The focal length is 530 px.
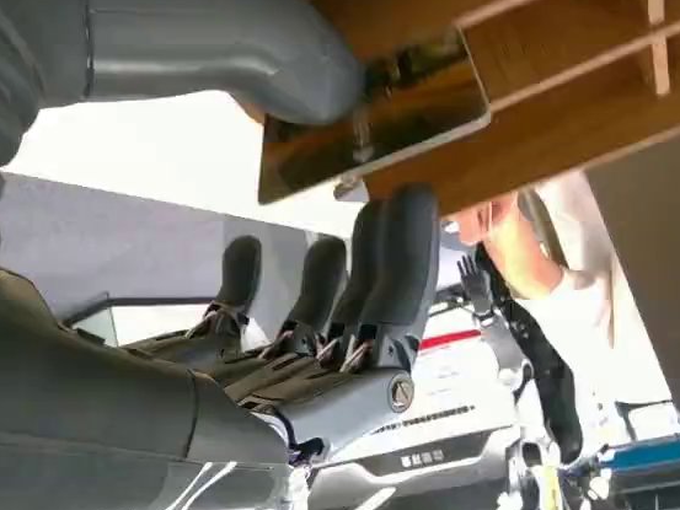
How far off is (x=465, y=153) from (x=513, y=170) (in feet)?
0.059

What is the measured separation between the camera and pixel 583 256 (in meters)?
0.883

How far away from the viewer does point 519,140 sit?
0.176 meters

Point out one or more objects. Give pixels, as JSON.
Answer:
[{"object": "thin card", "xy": [370, 118]}]

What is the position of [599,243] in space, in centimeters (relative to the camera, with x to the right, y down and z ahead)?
(42.9, -1.8, 86.0)

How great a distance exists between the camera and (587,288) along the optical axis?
78.1 centimetres

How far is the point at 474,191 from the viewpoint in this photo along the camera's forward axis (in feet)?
0.584

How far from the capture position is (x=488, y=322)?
1.893 metres

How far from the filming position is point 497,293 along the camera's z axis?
6.400 ft

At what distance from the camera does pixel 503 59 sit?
155 millimetres

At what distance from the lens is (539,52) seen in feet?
0.493

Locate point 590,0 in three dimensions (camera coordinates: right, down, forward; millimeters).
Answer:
(71, -72, 147)
